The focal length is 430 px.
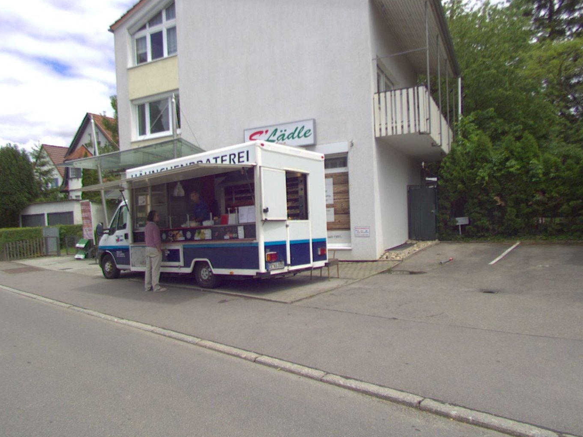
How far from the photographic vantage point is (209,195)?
448 inches

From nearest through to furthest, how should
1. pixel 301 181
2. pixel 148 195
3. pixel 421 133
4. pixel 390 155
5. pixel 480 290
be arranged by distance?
pixel 480 290
pixel 301 181
pixel 148 195
pixel 421 133
pixel 390 155

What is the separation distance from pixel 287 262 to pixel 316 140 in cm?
560

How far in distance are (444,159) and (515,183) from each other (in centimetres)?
464

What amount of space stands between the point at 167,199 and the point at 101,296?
2.61 meters

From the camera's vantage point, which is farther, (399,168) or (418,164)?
(418,164)

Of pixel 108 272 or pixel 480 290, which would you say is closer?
pixel 480 290

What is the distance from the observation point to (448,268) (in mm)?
10891

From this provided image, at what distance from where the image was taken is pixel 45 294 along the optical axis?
9.55 m

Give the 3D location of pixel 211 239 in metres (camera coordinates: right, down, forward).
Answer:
(-1.62, 0.42, 8.54)

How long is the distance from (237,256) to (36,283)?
273 inches

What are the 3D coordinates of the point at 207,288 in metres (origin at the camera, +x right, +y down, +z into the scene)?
(-1.73, 1.39, 8.67)

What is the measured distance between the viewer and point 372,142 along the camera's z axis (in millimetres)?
12236

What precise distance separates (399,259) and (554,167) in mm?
5883

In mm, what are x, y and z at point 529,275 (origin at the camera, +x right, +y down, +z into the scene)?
(4966, 1169, 9158)

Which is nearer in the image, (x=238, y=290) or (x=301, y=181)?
(x=238, y=290)

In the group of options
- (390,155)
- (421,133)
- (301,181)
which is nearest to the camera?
(301,181)

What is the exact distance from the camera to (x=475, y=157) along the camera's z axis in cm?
1504

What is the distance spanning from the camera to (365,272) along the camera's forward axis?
35.7 ft

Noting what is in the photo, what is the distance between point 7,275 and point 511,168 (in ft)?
54.9

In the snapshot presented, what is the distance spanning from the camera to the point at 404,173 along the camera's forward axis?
16.2 m

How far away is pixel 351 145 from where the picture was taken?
12.4 metres

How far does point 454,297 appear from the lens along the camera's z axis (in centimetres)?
734
